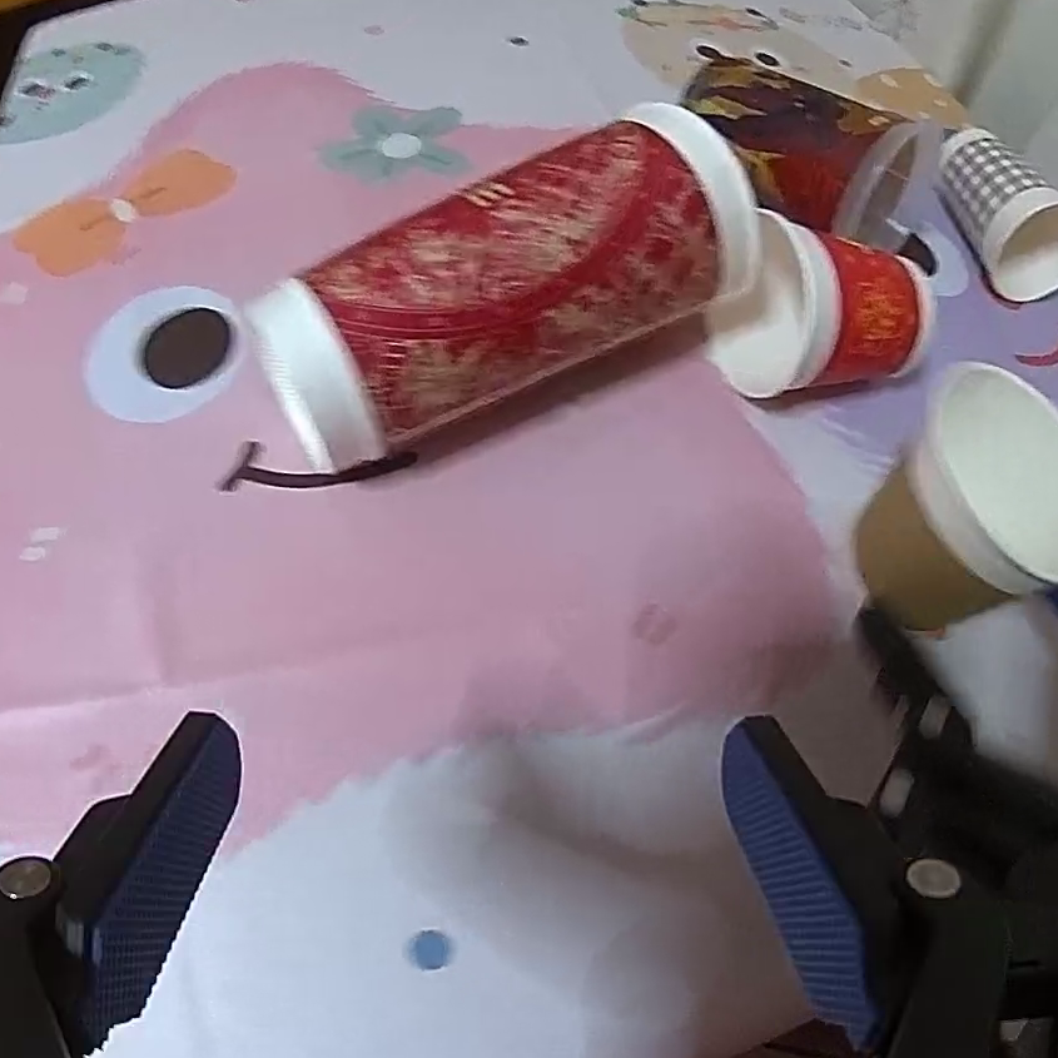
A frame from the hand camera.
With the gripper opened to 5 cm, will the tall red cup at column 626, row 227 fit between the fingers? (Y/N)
N

